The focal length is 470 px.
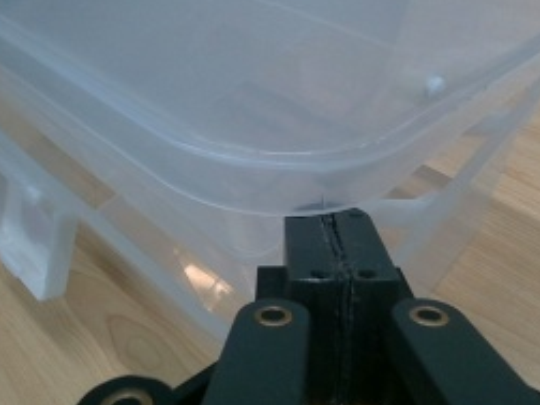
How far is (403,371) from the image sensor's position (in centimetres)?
6.7

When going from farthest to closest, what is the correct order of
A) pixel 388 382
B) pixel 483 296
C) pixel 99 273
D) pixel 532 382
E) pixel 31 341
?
pixel 99 273 > pixel 31 341 > pixel 483 296 > pixel 532 382 > pixel 388 382

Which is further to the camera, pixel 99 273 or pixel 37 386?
pixel 99 273

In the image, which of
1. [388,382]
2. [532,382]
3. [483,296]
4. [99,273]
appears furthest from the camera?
[99,273]

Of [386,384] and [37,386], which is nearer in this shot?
[386,384]

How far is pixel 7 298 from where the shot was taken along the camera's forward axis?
0.279 m

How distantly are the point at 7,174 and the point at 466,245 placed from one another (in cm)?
23.5

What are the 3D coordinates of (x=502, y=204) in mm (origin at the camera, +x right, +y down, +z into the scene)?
(138, 1, 272)

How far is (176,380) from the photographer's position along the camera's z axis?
23.2 cm

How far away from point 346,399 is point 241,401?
0.035 m

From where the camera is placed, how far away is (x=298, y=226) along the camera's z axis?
0.113m

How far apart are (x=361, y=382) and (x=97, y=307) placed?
0.219 m

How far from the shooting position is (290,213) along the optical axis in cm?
12.2

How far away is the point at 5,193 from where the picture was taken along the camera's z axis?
237 millimetres

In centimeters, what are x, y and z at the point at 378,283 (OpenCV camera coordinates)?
(1.9, 1.4, 8.1)

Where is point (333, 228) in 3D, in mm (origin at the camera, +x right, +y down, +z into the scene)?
(15, 6, 113)

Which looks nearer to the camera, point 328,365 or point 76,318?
point 328,365

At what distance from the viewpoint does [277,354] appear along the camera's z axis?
64 millimetres

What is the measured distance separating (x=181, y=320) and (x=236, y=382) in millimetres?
204

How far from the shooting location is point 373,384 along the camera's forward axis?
0.083 m

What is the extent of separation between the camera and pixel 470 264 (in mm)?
250
